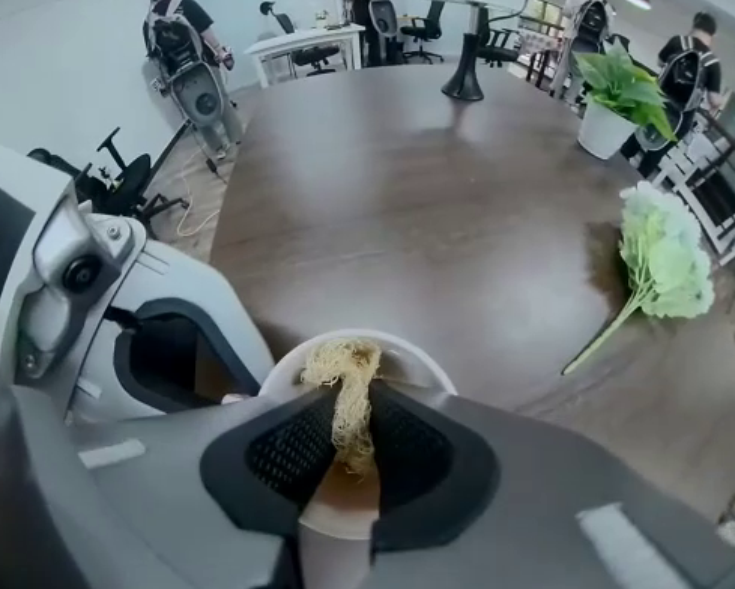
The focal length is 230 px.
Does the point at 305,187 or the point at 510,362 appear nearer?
the point at 510,362

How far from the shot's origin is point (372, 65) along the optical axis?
1.986 meters

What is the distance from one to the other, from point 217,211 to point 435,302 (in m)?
1.698

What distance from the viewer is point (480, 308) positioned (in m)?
0.188

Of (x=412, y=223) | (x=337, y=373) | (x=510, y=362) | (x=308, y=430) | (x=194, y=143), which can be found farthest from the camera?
(x=194, y=143)

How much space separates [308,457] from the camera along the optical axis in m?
0.081

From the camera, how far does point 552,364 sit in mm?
163

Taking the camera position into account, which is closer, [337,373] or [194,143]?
[337,373]

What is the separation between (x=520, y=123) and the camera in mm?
313

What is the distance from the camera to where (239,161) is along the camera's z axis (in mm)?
300

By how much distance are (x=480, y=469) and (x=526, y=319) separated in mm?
176

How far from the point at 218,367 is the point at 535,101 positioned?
0.785 metres

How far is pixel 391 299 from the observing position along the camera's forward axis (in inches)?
7.73

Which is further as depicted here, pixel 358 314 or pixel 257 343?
pixel 358 314

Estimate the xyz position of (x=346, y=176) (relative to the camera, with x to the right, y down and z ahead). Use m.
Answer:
(-0.026, -0.149, 0.264)

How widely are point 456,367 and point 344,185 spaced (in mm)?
231

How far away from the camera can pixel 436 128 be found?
30.5cm

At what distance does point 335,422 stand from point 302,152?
0.344 metres

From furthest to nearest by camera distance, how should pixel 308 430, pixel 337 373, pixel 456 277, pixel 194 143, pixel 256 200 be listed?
pixel 194 143 > pixel 256 200 > pixel 456 277 > pixel 337 373 > pixel 308 430

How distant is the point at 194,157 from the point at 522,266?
2835mm

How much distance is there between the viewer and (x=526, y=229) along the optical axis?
0.713 feet

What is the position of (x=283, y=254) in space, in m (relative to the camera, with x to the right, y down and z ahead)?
(-0.086, -0.040, 0.221)

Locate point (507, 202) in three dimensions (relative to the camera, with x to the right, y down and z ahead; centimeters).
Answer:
(16.8, -10.7, 23.4)
